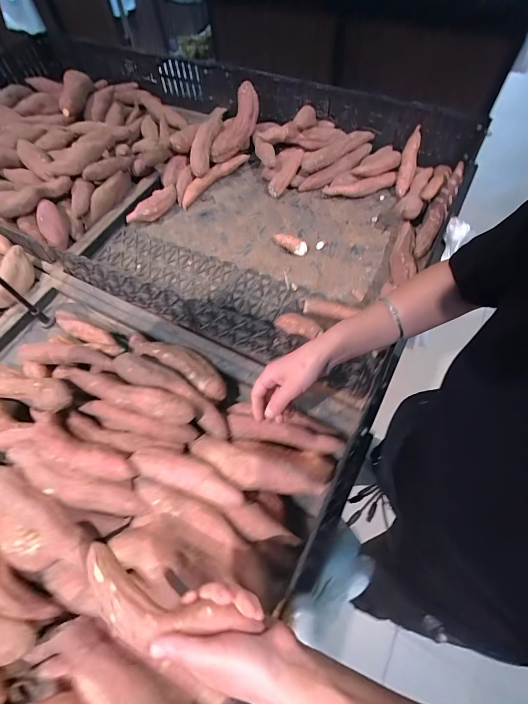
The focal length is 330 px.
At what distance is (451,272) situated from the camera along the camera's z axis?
432 mm

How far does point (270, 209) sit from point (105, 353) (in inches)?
22.29

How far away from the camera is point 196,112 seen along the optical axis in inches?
43.43

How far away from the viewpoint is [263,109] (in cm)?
96.6

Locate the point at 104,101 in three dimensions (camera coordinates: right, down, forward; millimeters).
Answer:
(-508, -794, 1061)

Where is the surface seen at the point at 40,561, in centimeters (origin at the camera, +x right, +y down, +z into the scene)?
(-31.1, 29.1, 46.4)

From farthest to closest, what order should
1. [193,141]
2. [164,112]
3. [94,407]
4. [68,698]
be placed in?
[164,112], [193,141], [94,407], [68,698]

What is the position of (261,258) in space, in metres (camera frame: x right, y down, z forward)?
(-0.006, -0.229, 0.814)

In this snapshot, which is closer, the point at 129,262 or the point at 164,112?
the point at 129,262

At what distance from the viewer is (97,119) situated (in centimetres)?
97.9

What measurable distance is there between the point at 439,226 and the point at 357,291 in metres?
0.250

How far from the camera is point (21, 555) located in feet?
1.516

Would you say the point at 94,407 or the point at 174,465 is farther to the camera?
the point at 94,407

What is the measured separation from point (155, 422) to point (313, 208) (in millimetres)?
677

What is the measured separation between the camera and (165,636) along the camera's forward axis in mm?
293

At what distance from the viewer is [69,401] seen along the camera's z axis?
1.776ft

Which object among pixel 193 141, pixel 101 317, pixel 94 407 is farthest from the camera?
pixel 193 141

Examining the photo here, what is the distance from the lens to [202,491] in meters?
0.473

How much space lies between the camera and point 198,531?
17.94 inches

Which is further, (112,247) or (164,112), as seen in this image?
(164,112)

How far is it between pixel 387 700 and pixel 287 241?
0.765 metres

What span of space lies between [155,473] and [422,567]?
0.412 metres

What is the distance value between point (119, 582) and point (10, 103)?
1554 millimetres
